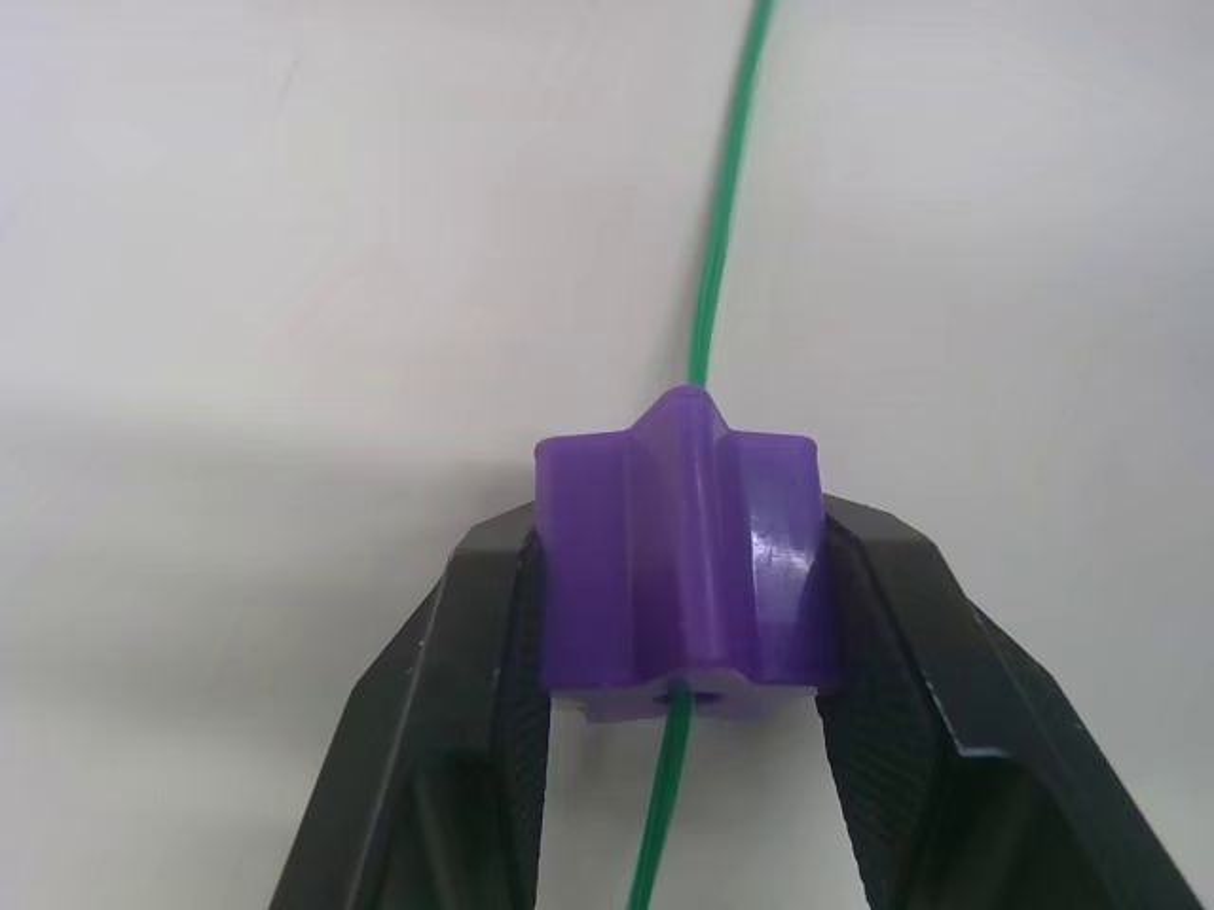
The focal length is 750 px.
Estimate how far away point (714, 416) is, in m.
0.080
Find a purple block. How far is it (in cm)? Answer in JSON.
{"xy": [680, 522], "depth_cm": 7.5}
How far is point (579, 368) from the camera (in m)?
0.110
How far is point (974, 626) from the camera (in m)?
0.065
